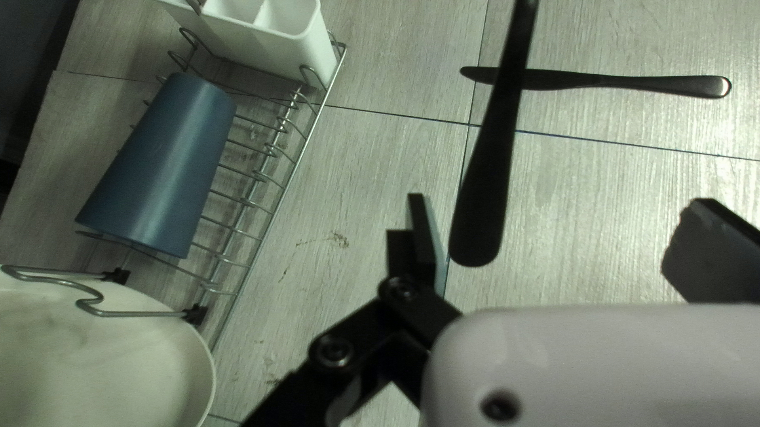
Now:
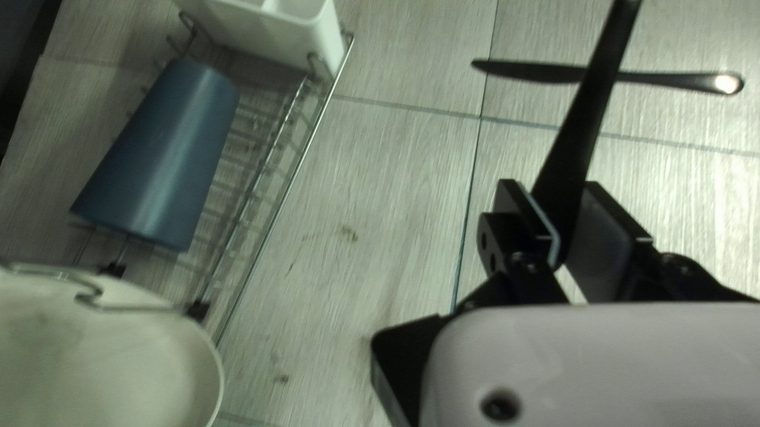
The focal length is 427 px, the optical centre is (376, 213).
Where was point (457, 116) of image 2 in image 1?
[446, 123]
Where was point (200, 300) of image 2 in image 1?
[198, 305]
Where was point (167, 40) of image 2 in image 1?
[169, 55]
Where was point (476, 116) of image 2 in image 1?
[465, 123]
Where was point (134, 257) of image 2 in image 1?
[138, 263]
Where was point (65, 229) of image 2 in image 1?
[76, 236]
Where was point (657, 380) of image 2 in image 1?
on the gripper
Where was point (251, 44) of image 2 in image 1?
[247, 58]
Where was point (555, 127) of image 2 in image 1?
[541, 133]
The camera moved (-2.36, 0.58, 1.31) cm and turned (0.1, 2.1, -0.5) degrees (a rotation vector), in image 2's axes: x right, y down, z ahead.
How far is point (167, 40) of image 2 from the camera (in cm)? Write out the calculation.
Same point in image 1: (169, 55)
Lens distortion: small
Without the rotation = (169, 55) rotated by (-0.1, -2.1, 0.5) degrees = (151, 51)
Disparity in x = 151 - 167 = -16 px
Pixels from centre = 151 - 376 = -225 px
Depth = (focal length × move right - pixels from centre × move ahead) / disparity = (427 × (-2.36) - (-225) × 1.31) / (-16) = (-1007.72 - (-294.75)) / (-16) = -712.97 / (-16) = 44.6 cm
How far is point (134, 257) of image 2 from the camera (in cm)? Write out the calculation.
Same point in image 1: (138, 263)
Lens distortion: small
Without the rotation = (138, 263) rotated by (-0.1, -2.1, 0.5) degrees = (117, 263)
Disparity in x = 117 - 134 = -17 px
Pixels from centre = 117 - 376 = -259 px
Depth = (focal length × move right - pixels from centre × move ahead) / disparity = (427 × (-2.36) - (-259) × 1.31) / (-17) = (-1007.72 - (-339.29)) / (-17) = -668.43 / (-17) = 39.3 cm
